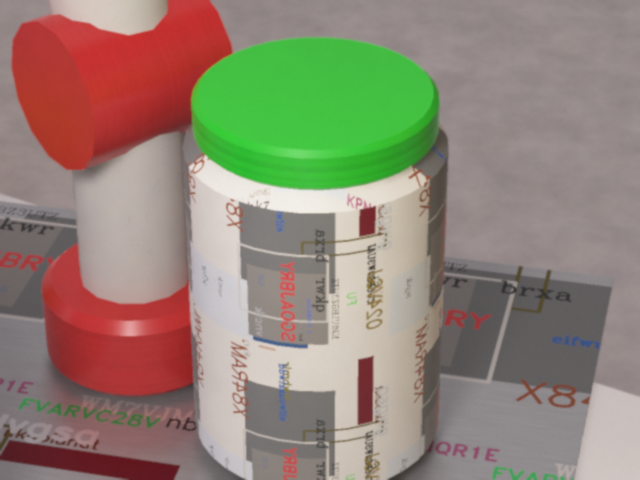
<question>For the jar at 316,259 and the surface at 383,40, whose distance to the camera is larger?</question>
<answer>The surface at 383,40.</answer>
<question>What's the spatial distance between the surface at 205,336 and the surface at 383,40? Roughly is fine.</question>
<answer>2.0 metres.</answer>
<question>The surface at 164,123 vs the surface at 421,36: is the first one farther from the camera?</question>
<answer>No.</answer>
